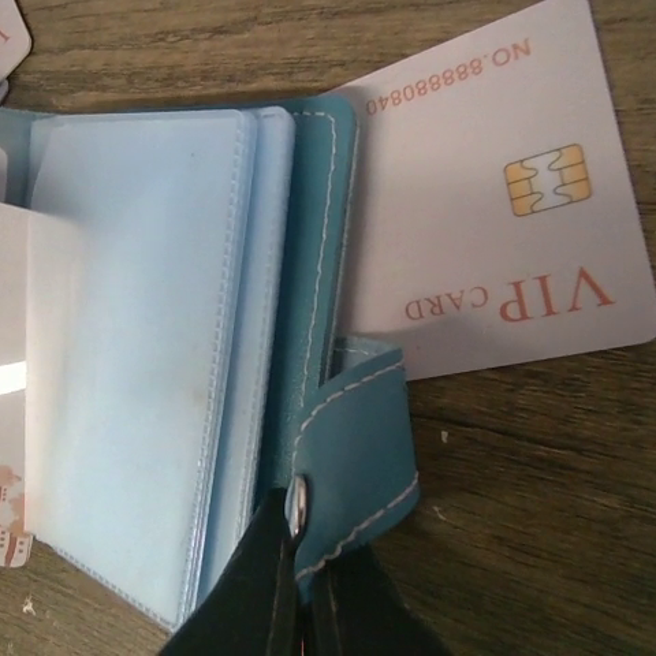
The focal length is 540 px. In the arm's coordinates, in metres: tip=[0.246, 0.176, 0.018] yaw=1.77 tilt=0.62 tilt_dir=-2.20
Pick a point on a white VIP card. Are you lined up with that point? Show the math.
White VIP card: at (496, 253)
Going straight down, the gripper lands at: (317, 508)
Error right in the image: about 0.032 m
Error up in the image: about 0.047 m
Image right, in the arm's axes = (cos(yaw), sin(yaw)) = (cos(1.77), sin(1.77)) = (-0.198, 0.980)
Image up, in the arm's axes = (-sin(yaw), cos(yaw)) = (-0.980, -0.198)
Move = error right * image right + error up * image up = 0.032 * (-0.198, 0.980) + 0.047 * (-0.980, -0.198) = (-0.052, 0.022) m
New position = tip + move = (0.246, 0.176) + (-0.052, 0.022) = (0.194, 0.198) m
Length of the move = sqrt((-0.052)^2 + 0.022^2) = 0.056 m
Lined up (within 0.02 m)? 0.056 >= 0.02, so no
